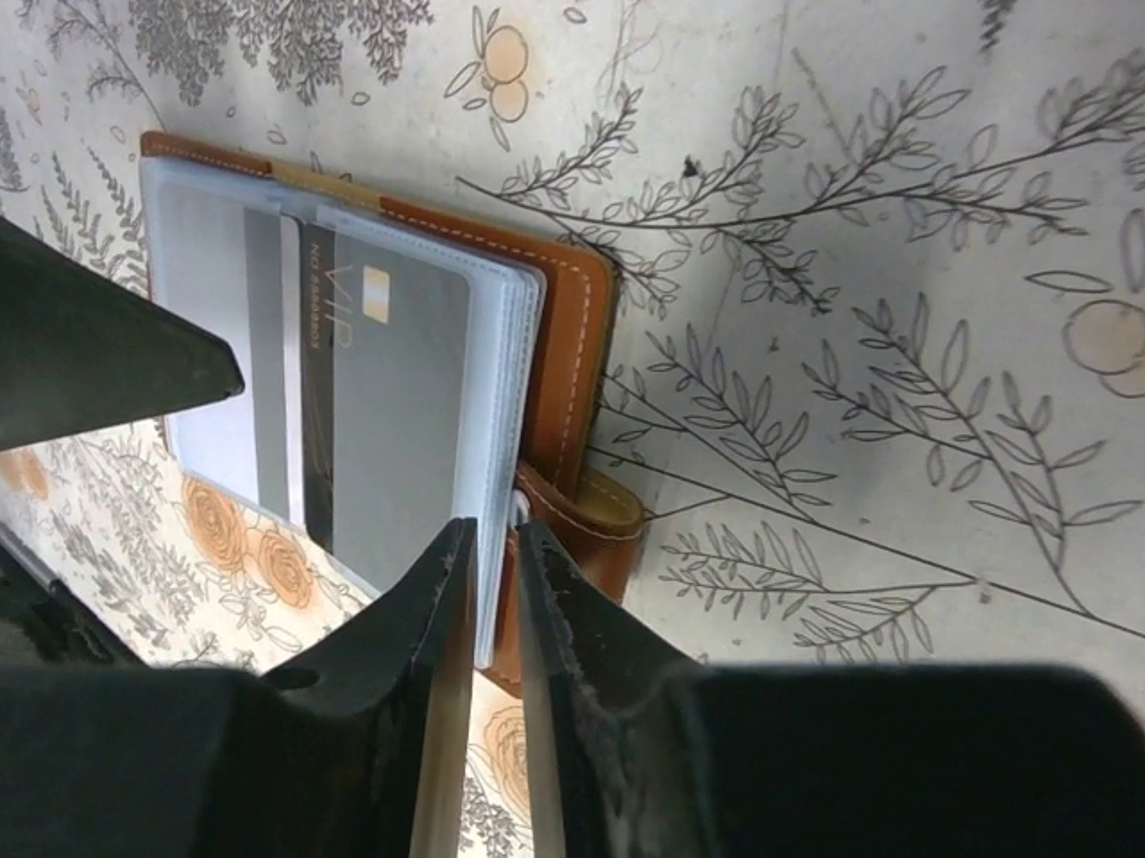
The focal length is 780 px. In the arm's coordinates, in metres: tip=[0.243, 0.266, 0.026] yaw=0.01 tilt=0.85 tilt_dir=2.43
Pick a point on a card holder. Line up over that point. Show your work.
Card holder: pixel (584, 504)
Where the gripper would land: (561, 496)
Offset right in the image ≈ 0.010 m
Offset up in the image ≈ 0.003 m
Image right, in the arm's axes = (cos(yaw), sin(yaw)) = (cos(0.01), sin(0.01)) = (1.000, 0.010)
Image up, in the arm's axes = (-sin(yaw), cos(yaw)) = (-0.010, 1.000)
Move = offset right × image right + offset up × image up = 0.010 × (1.000, 0.010) + 0.003 × (-0.010, 1.000) = (0.010, 0.003) m
New position = tip + move = (0.243, 0.266) + (0.010, 0.003) = (0.253, 0.269) m
Length of the move = √(0.010² + 0.003²) = 0.010 m
Lined up to begin with (within 0.02 m)? 0.010 < 0.02, so yes
